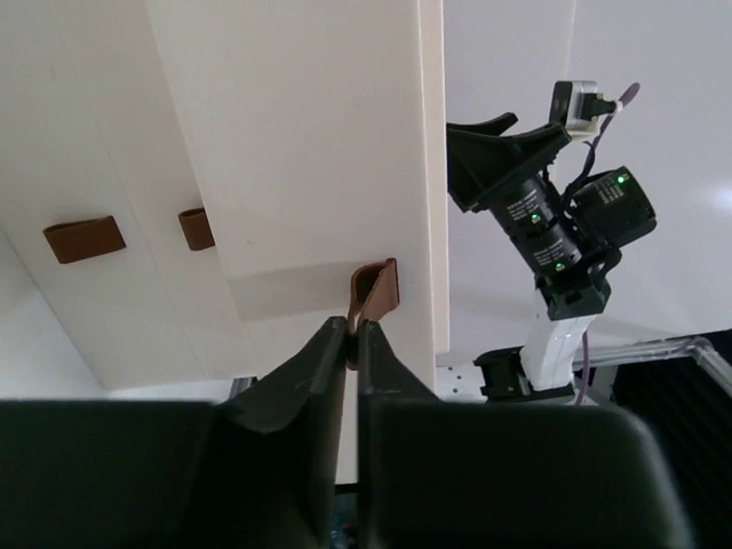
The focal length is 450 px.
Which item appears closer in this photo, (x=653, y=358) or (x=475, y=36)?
(x=475, y=36)

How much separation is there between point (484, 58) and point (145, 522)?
0.781 meters

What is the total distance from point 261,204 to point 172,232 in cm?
12.6

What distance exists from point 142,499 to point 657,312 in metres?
1.078

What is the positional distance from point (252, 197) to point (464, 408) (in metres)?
0.131

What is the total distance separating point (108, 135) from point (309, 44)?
0.487ft

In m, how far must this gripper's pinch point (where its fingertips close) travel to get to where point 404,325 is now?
0.038

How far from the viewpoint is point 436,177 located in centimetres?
24.4

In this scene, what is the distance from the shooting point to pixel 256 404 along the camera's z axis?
3.04 inches

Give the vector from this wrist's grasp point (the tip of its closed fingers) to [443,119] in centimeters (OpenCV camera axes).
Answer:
(4.5, -9.8, 7.8)

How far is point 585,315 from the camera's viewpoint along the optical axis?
0.478 metres

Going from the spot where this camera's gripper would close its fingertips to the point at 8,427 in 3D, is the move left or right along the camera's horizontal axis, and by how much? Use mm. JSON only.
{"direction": "left", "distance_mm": 21}

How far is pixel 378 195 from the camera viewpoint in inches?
6.02

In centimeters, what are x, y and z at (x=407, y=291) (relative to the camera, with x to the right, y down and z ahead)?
(1.6, 0.5, 17.3)

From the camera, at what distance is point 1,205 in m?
0.239

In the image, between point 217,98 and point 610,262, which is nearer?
point 217,98

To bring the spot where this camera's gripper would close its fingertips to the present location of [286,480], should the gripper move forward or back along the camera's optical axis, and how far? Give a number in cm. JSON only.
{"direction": "back", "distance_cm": 9.5}

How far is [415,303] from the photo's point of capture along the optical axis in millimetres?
176

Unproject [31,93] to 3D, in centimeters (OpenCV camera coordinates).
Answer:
(-16.0, -8.9, 21.2)

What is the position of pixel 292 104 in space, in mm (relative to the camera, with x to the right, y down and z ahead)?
(-23, -53, 137)

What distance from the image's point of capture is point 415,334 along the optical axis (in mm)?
183

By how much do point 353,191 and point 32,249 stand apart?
0.212 m

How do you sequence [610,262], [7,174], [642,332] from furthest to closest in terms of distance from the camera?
[642,332]
[610,262]
[7,174]

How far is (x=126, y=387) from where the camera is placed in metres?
0.316

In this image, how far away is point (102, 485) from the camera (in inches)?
1.21

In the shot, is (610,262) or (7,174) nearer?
(7,174)

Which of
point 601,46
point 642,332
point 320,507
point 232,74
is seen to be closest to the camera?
point 320,507
